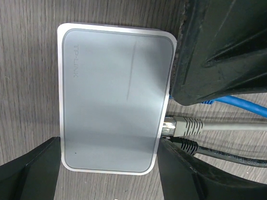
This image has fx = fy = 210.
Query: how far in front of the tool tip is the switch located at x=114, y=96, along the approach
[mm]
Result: 11 mm.
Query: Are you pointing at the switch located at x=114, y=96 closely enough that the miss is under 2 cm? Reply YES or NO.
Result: NO.
